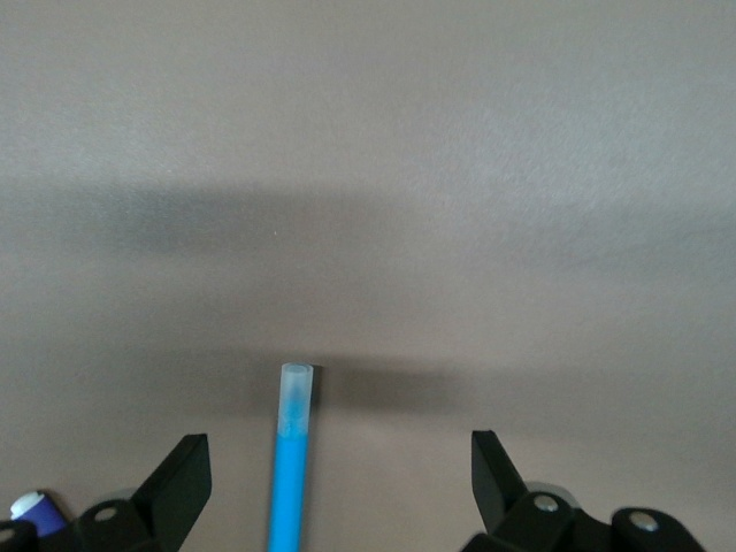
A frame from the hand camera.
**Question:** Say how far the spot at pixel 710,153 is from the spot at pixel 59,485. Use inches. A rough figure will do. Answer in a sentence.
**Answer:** The 3D distance between the spot at pixel 710,153 and the spot at pixel 59,485 comes to 14 in.

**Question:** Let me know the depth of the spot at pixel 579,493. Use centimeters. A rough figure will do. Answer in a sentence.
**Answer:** The spot at pixel 579,493 has a depth from the camera of 23 cm.

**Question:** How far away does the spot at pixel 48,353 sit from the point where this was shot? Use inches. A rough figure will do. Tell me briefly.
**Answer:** The depth of the spot at pixel 48,353 is 9 in.

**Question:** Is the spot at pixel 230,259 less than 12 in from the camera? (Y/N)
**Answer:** Y

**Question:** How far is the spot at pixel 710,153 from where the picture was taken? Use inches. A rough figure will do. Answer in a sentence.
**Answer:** The z-distance from the camera to the spot at pixel 710,153 is 8 in.

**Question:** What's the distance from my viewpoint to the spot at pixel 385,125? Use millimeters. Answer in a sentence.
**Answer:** The distance between the lens and the spot at pixel 385,125 is 200 mm.

